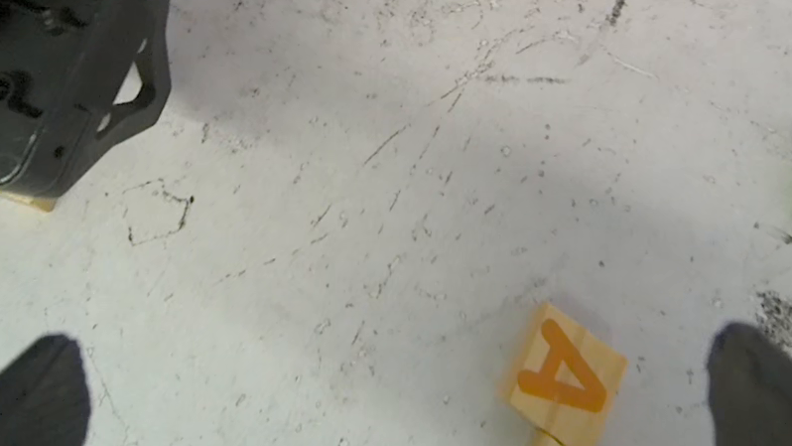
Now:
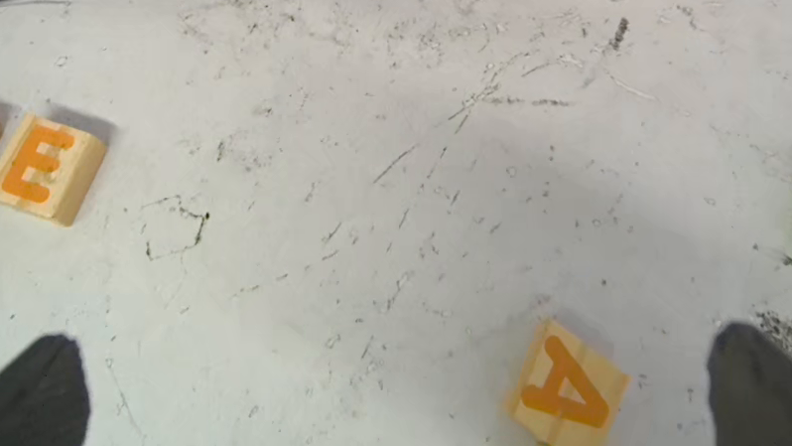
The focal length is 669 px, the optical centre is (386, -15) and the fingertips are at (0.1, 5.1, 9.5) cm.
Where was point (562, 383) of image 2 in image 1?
[558, 368]
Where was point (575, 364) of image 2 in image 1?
[572, 348]
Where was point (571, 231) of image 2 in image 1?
[567, 212]
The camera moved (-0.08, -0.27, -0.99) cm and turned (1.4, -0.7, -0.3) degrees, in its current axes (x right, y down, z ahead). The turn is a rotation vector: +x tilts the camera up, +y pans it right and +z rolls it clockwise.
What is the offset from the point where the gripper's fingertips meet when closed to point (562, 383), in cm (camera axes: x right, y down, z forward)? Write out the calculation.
Same point in image 1: (558, 368)
Lens distortion: small
Without the rotation = (558, 368) rotated by (-1.4, 0.7, 0.3) degrees = (567, 392)
Disparity in y = 392 - 383 = 9 px, too small to triangulate
Depth ≈ 21.1 cm
Right of the camera ≈ 5.5 cm
Down from the camera ≈ 11.7 cm
Offset = (right, down, depth) - fingertips = (5.5, 11.7, 21.1) - (0.1, 5.1, 9.5) = (5.4, 6.6, 11.6) cm
Between the fingers? no
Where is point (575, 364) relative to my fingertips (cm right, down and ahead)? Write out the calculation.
Same point in image 1: (572, 348)
Lens distortion: small
Without the rotation = (572, 348) rotated by (-1.4, 0.7, 0.3) degrees = (581, 372)
Disparity in y = 372 - 364 = 8 px, too small to triangulate
Depth ≈ 21.3 cm
Right of the camera ≈ 6.0 cm
Down from the camera ≈ 11.3 cm
Offset = (right, down, depth) - fingertips = (6.0, 11.3, 21.3) - (0.1, 5.1, 9.5) = (5.9, 6.2, 11.8) cm
Between the fingers? no
